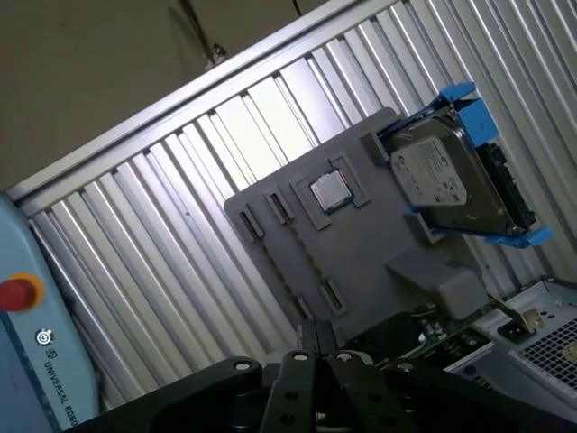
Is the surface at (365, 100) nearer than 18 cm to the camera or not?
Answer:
Nope
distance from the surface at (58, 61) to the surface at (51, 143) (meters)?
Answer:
0.254 m
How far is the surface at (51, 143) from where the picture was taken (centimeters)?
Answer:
110.2 cm
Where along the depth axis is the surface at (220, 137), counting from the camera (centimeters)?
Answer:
37.3 cm
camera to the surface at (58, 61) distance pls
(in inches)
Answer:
43.0 in
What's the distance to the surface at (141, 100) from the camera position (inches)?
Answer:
43.4 in
